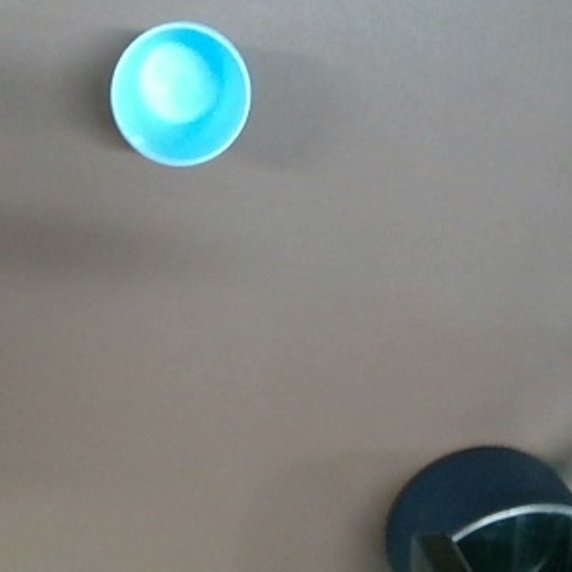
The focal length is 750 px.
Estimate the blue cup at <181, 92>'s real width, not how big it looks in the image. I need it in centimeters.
Something like 8.3 centimeters.
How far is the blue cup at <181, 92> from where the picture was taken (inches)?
That's 18.7 inches.
